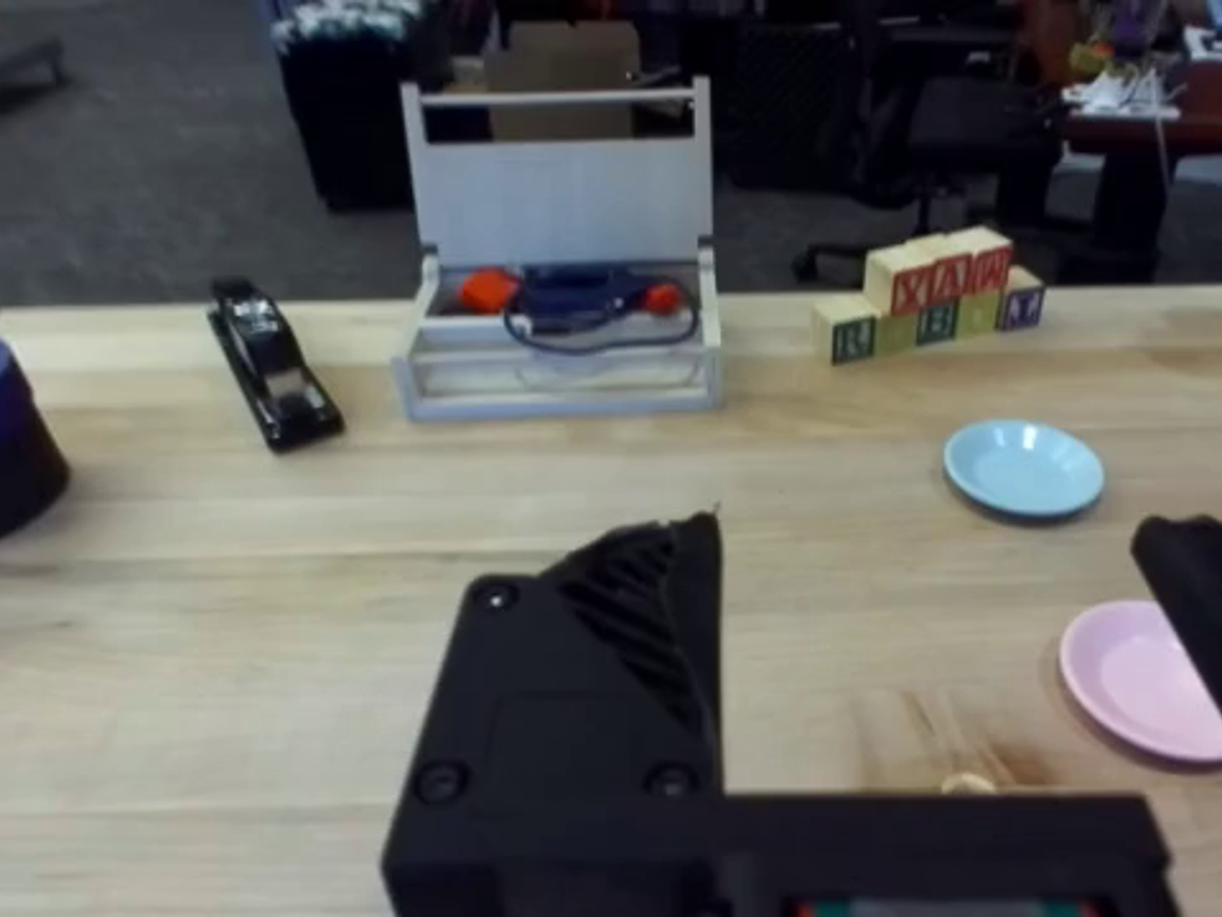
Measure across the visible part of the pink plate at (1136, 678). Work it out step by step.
True size ≈ 7.4 cm
Opposite edges: (1090, 607), (1180, 764)
Size in pixels = √((1180 - 1090)² + (764 - 607)²) = 181 px
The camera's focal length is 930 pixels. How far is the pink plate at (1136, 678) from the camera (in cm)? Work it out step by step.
Distance from the camera = focal length · true size / size in pixels = 930 · 7.4 / 181 = 38.0 cm
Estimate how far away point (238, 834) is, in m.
0.325
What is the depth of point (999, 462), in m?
0.490
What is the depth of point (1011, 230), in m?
2.090
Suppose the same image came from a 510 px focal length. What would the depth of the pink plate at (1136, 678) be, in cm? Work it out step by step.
Distance from the camera = focal length · true size / size in pixels = 510 · 7.4 / 181 = 20.9 cm
